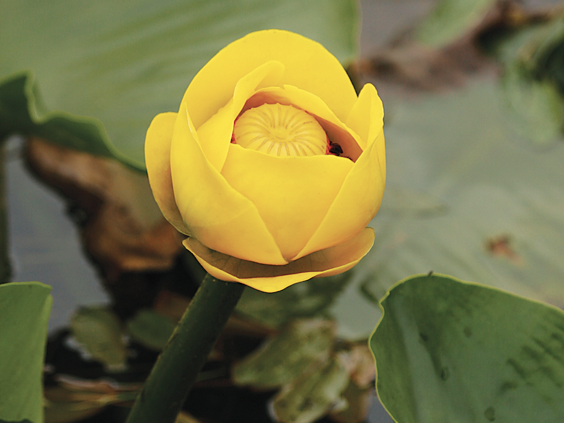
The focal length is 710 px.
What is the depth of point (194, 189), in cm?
11.7
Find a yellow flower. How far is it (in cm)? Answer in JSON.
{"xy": [271, 163], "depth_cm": 11.4}
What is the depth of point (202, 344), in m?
0.131
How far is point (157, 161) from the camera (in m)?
0.124
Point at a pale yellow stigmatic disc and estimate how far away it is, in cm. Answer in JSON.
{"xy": [281, 131], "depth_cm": 12.1}
